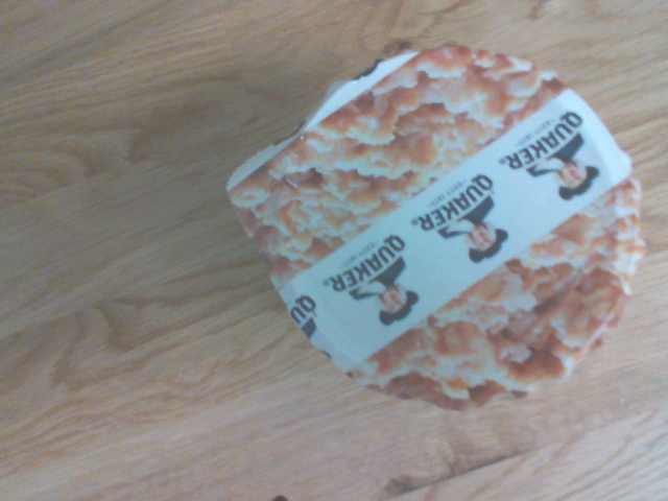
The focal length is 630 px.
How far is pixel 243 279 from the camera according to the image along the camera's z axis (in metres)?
0.266

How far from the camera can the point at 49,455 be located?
26.0cm

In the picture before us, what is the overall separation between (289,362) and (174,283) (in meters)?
0.060

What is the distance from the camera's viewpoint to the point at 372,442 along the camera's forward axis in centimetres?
24.8

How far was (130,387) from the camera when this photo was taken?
0.262m

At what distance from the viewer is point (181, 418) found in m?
0.258

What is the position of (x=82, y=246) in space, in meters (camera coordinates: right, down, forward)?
(-0.109, 0.001, 0.275)

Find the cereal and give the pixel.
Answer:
(449, 219)

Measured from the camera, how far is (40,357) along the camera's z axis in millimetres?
268

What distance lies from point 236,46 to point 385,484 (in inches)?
7.50

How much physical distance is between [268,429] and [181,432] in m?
0.036

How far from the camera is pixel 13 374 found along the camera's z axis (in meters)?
0.268

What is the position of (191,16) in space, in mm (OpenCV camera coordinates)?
(-63, -100, 278)

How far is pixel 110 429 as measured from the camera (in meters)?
0.260

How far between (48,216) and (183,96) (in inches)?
3.08
